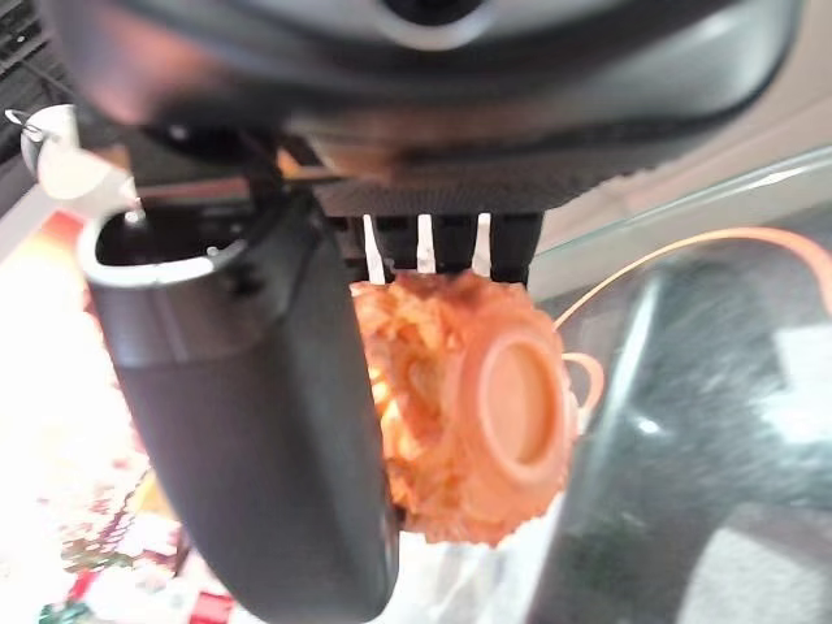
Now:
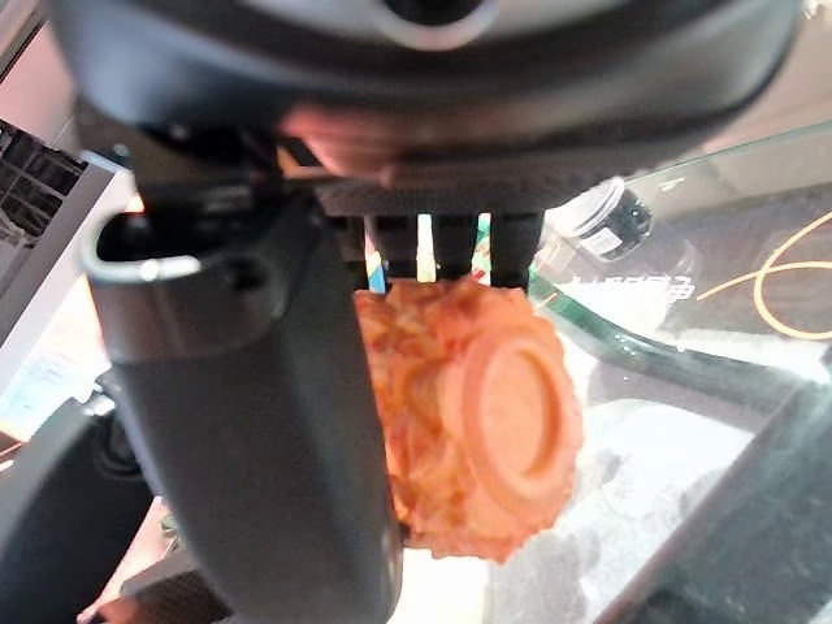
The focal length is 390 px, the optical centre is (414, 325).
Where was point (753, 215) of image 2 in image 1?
hidden
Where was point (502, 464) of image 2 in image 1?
moved
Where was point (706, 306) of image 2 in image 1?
hidden
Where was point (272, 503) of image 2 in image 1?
on the gripper
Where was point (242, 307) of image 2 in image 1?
on the gripper
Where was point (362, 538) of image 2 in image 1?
on the gripper
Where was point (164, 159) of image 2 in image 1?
on the gripper
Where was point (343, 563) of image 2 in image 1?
on the gripper
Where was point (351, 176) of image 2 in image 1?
on the gripper
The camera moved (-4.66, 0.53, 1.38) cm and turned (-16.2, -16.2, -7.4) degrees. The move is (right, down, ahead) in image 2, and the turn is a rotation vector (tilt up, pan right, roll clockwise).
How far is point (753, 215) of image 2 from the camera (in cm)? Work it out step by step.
In image 1: hidden, so can't triangulate
Estimated depth ≈ 31.9 cm
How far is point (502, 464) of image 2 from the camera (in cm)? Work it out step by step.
In image 1: it moved, so can't triangulate
Estimated depth ≈ 8.8 cm
